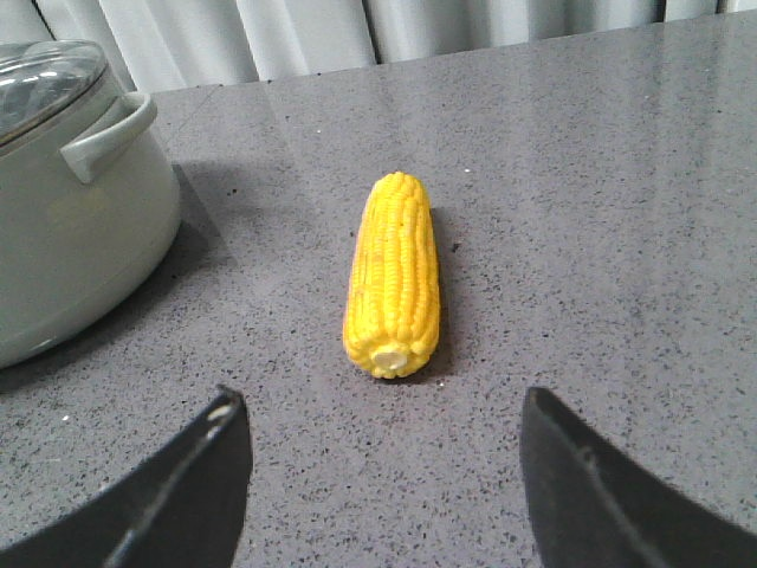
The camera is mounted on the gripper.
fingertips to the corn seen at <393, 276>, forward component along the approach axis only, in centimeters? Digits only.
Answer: 18.4
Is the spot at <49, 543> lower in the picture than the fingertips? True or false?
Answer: True
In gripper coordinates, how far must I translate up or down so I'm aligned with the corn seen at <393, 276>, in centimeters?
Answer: down by 3.8
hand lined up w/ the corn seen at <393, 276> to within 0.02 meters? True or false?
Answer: False
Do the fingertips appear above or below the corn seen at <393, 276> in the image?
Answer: Below
